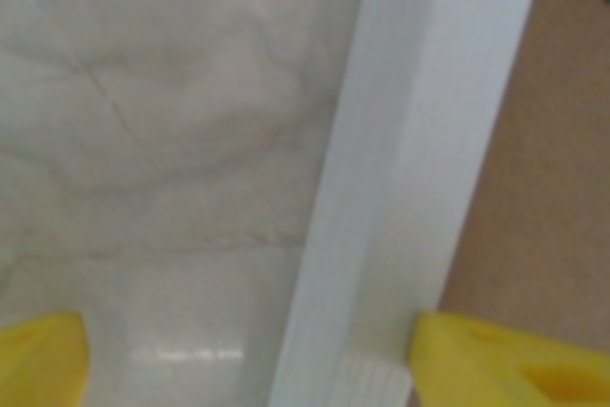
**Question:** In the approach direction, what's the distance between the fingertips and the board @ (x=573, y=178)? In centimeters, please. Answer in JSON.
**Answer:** {"value_cm": 2.8}

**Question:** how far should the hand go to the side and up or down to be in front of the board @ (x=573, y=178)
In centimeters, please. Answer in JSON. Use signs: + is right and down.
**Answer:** {"right_cm": 7.5, "down_cm": -1.9}

